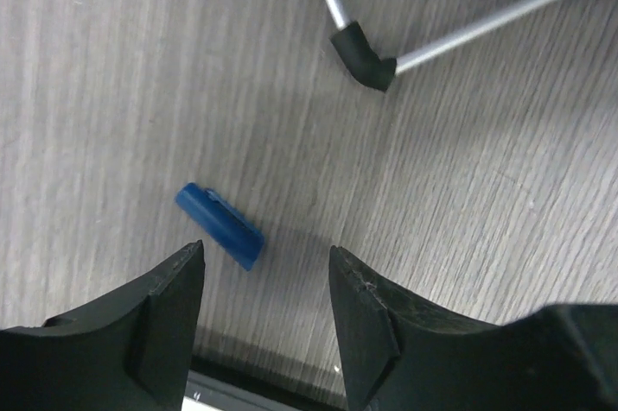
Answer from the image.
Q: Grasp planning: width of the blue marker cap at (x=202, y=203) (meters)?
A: 0.015 m, roughly.
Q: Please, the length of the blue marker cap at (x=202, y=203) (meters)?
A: Around 0.040 m, longest side.
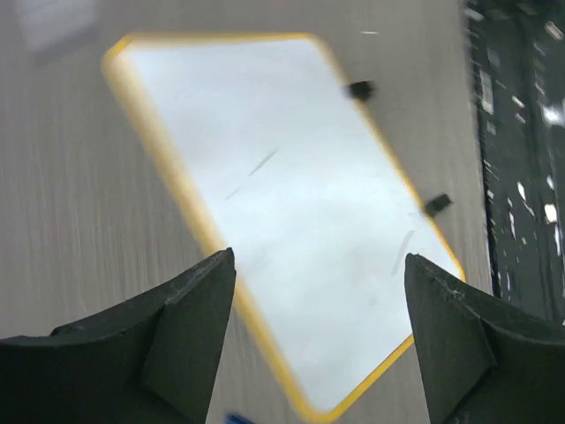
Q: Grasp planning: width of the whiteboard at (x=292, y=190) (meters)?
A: 0.297 m, roughly.
